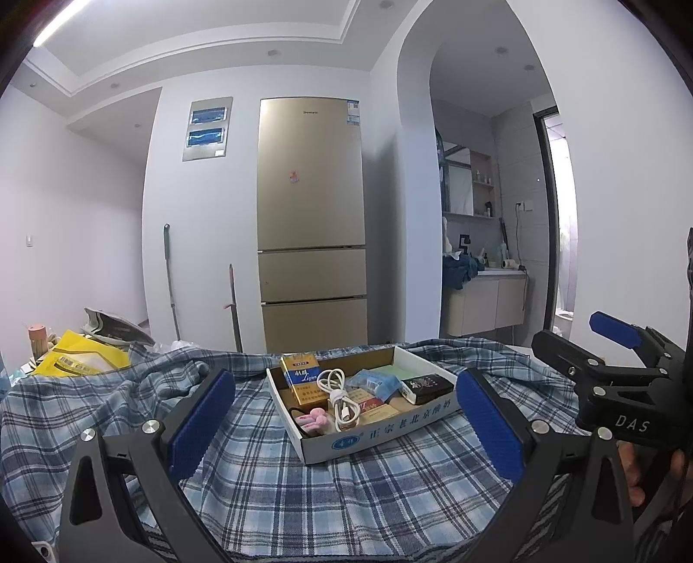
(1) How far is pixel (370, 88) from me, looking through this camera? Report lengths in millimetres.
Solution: 1634 mm
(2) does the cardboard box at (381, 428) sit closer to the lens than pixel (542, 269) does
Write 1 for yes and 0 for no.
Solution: 1
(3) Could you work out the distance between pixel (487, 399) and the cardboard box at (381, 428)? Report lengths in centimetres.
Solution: 20.9 cm
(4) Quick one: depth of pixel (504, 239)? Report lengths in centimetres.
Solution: 203.9 cm
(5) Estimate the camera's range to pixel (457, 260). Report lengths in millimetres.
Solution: 1522 mm
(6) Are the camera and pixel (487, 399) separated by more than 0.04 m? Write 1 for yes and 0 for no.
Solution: 1
